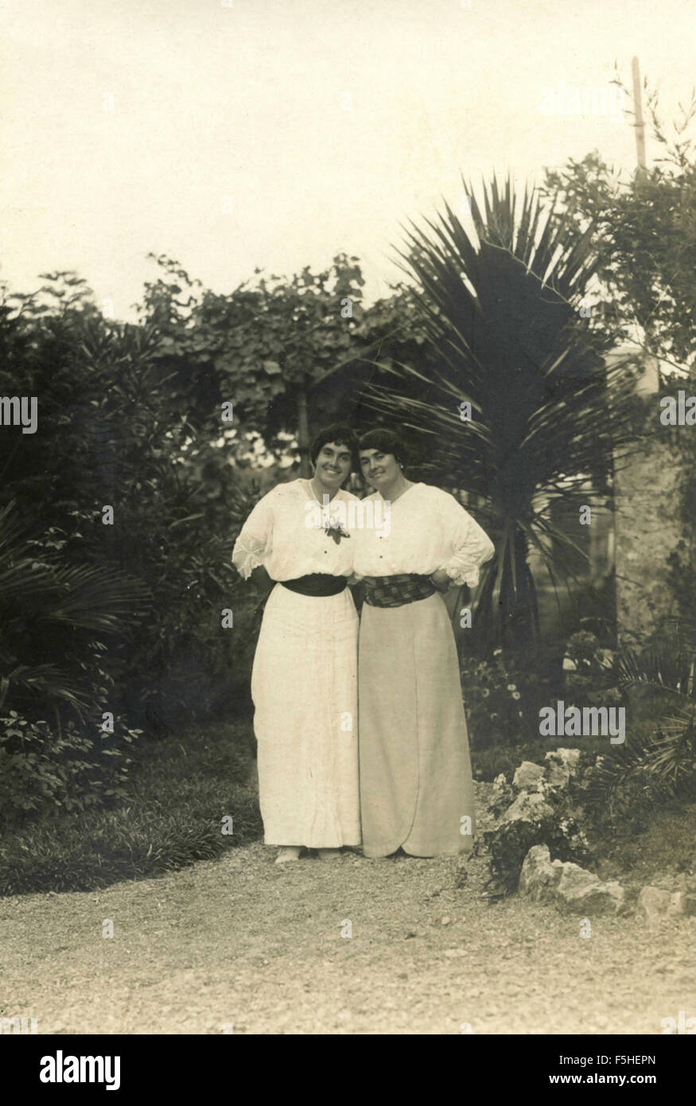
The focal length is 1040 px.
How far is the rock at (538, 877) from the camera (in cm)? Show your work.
Opposite edges: (541, 844), (541, 901)
Actual size ≈ 25.5 cm
Size in the image = 901 − 844 = 57 px
Depth = focal length × actual size / size in the image = 1040 × 25.5 / 57 = 465.3 cm
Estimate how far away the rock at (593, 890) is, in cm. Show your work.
Opposite edges: (558, 880), (622, 907)
Actual size ≈ 30.6 cm
Size in the image = √((622 − 558)² + (907 − 880)²) = 69 px
Depth = focal length × actual size / size in the image = 1040 × 30.6 / 69 = 461.2 cm
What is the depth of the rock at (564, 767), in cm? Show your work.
Opposite edges: (561, 747), (561, 788)
Actual size ≈ 19.5 cm
Size in the image = 788 − 747 = 41 px
Depth = focal length × actual size / size in the image = 1040 × 19.5 / 41 = 494.6 cm
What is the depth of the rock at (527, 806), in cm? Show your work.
Opposite edges: (503, 815), (554, 813)
Actual size ≈ 23.8 cm
Size in the image = √((554 − 503)² + (815 − 813)²) = 51 px
Depth = focal length × actual size / size in the image = 1040 × 23.8 / 51 = 485.3 cm
